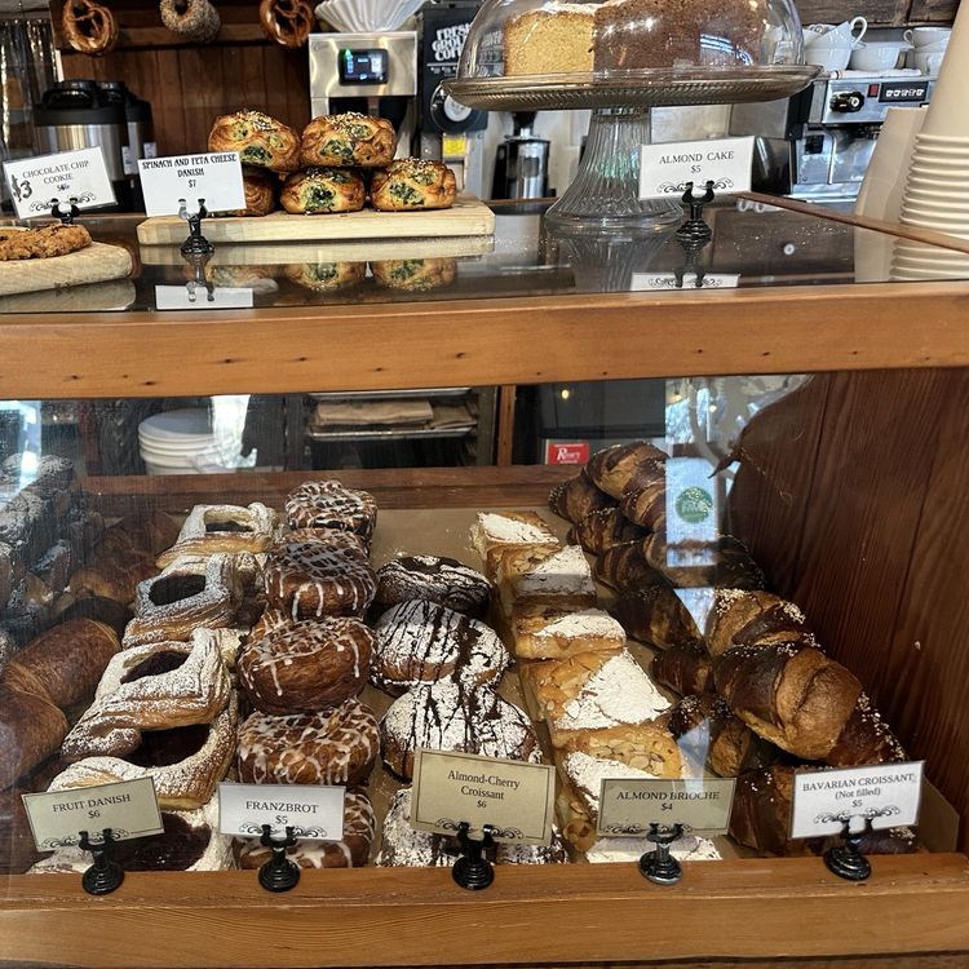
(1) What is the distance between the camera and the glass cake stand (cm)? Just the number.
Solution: 92.8
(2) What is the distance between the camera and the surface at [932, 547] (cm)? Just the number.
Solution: 77.0
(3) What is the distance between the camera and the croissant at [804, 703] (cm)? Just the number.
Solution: 78.6
